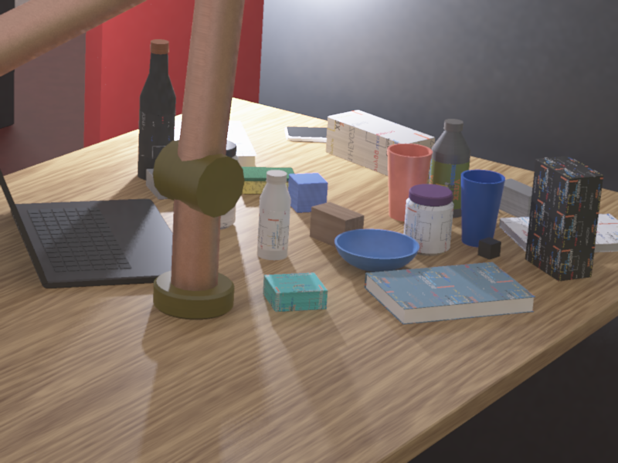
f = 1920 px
What is the longest dimension of the box at (563,217)?
(1) 0.19 m
(2) 0.04 m
(3) 0.40 m
(4) 0.09 m
-> (1) 0.19 m
